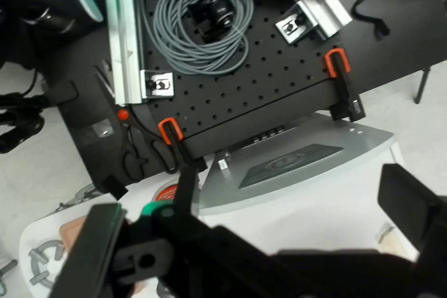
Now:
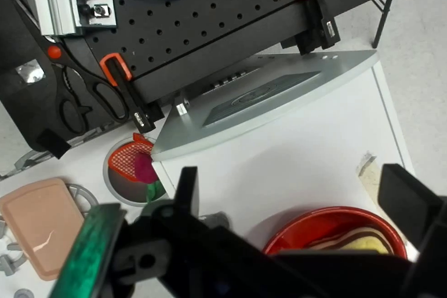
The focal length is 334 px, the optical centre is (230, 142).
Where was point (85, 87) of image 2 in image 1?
[144, 143]
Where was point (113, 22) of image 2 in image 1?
[171, 93]
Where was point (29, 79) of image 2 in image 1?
[101, 134]
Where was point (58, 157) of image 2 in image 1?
[117, 199]
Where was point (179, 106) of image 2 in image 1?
[220, 162]
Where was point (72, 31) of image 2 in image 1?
[139, 101]
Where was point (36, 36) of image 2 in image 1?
[110, 101]
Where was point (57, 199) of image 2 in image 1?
hidden
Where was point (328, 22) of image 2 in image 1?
[354, 101]
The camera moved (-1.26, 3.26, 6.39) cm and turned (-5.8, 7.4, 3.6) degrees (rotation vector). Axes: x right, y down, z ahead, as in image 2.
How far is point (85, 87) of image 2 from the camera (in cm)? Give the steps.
Match in image 1: (144, 143)
Lens distortion: small
With the camera's turn undone = (144, 143) rotated by (5.8, -7.4, -3.6) degrees = (95, 115)
Disparity in y = 115 - 87 = 28 px
Pixels from centre = 115 - 142 = -27 px
Depth = (focal length * move down - pixels from centre * move ahead) / disparity = (334 * 3.26 - (-27) * 6.39) / 28 = (1088.84 - (-172.53)) / 28 = 1261.37 / 28 = 45.0 cm
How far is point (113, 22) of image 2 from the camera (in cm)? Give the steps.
Match in image 1: (171, 93)
Lens distortion: small
With the camera's turn undone = (171, 93) rotated by (5.8, -7.4, -3.6) degrees = (119, 61)
Disparity in y = 61 - 22 = 39 px
Pixels from centre = 61 - 142 = -81 px
Depth = (focal length * move down - pixels from centre * move ahead) / disparity = (334 * 3.26 - (-81) * 6.39) / 39 = (1088.84 - (-517.59)) / 39 = 1606.43 / 39 = 41.2 cm
